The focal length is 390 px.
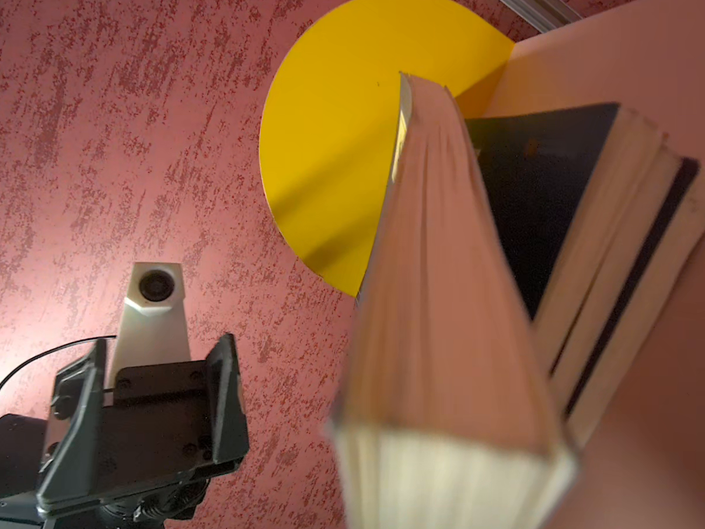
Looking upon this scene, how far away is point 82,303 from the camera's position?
1.953 feet

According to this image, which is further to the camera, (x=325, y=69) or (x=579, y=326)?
(x=325, y=69)

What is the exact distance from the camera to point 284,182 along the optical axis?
26.9cm

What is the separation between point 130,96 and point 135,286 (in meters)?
0.337

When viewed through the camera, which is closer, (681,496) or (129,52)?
(681,496)

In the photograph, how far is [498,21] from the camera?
0.546m

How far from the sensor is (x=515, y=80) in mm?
235

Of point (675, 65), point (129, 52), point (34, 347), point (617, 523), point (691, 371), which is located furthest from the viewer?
point (34, 347)

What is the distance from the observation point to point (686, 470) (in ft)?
0.275

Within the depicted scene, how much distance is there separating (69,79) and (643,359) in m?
0.635

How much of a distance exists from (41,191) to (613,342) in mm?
649

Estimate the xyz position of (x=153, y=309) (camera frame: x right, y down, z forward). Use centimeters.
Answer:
(-13.5, 2.9, 30.1)

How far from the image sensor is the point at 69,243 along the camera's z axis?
573 millimetres

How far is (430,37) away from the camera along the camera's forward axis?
249mm

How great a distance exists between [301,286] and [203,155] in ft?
0.710

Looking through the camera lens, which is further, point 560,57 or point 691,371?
point 560,57

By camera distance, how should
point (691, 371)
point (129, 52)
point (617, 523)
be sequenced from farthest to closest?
point (129, 52)
point (691, 371)
point (617, 523)

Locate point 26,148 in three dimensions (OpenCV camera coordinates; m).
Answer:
(-0.388, -0.133, 0.537)

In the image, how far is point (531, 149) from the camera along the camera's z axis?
123mm

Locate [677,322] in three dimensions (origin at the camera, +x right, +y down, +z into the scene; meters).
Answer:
(0.088, 0.015, 0.096)

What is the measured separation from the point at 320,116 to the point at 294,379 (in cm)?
48.7

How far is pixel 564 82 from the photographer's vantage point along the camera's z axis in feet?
0.600

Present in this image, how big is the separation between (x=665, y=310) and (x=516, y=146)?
0.225 ft
